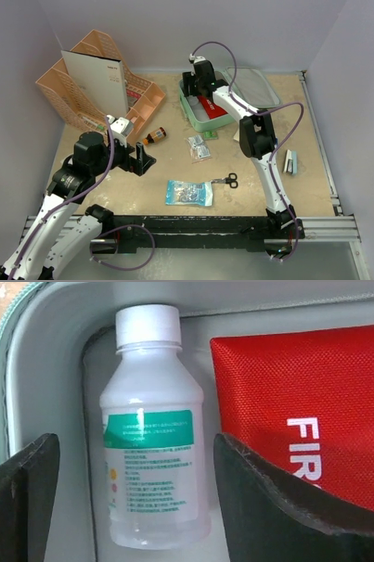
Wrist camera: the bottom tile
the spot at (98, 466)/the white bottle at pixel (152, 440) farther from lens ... the spot at (98, 466)
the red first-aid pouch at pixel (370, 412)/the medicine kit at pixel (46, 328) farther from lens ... the red first-aid pouch
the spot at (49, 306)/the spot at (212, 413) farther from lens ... the spot at (212, 413)
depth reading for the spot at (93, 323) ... 182 millimetres
